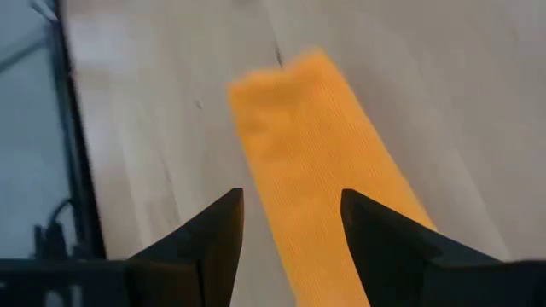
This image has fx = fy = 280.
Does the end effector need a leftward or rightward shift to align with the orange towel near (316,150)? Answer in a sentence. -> Relative to the gripper, the orange towel is on the right.
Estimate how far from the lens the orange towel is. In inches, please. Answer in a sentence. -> From the lens, the orange towel is about 8.8 inches away.
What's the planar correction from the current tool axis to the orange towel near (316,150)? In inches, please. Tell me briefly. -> It's 0.9 inches right and 0.8 inches down.
